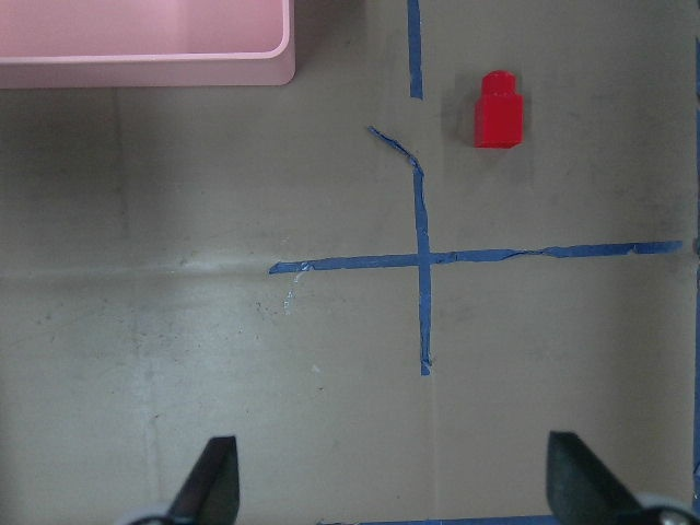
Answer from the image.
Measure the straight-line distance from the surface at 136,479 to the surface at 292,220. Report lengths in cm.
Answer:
27.4 centimeters
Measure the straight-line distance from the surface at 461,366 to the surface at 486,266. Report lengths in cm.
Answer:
9.1 centimeters
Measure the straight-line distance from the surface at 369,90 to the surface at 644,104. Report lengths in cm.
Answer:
23.0 centimeters
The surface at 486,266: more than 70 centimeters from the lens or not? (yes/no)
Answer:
no
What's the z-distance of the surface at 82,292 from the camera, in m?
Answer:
0.443 meters
